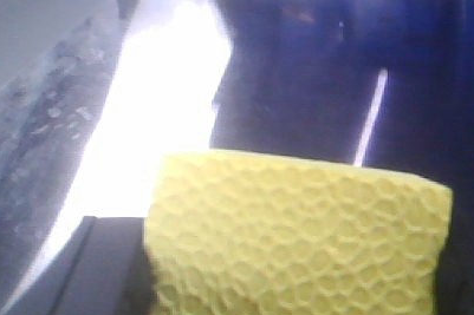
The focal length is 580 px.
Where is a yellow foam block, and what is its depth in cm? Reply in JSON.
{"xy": [293, 266], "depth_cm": 10.2}
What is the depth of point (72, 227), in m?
0.40
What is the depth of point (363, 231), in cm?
10.5
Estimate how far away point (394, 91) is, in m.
0.47
